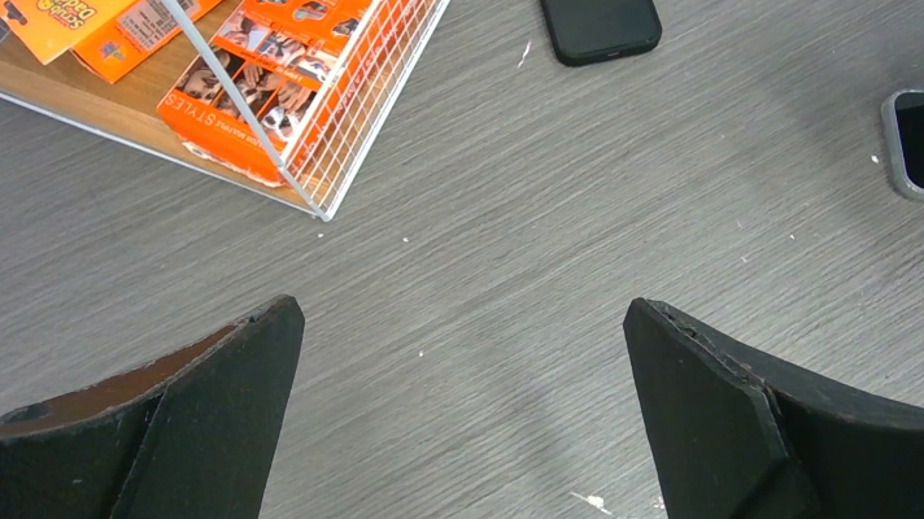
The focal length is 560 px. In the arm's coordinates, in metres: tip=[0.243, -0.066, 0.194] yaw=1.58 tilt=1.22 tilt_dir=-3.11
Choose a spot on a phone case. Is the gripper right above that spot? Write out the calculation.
Phone case: at (901, 179)
Going straight down, the gripper lands at: (495, 382)
Gap right in the image ≈ 0.255 m
Gap up in the image ≈ 0.119 m
Image right, in the arm's axes = (cos(yaw), sin(yaw)) = (cos(1.58), sin(1.58)) = (-0.009, 1.000)
Image up, in the arm's axes = (-sin(yaw), cos(yaw)) = (-1.000, -0.009)
Move = gap right · image right + gap up · image up = 0.255 · (-0.009, 1.000) + 0.119 · (-1.000, -0.009) = (-0.121, 0.254) m
Goal = tip + move = (0.243, -0.066) + (-0.121, 0.254) = (0.122, 0.188) m
Distance to move = √((-0.121)² + 0.254²) = 0.281 m
Lined up (within 0.02 m)? 0.281 ≥ 0.02, so no
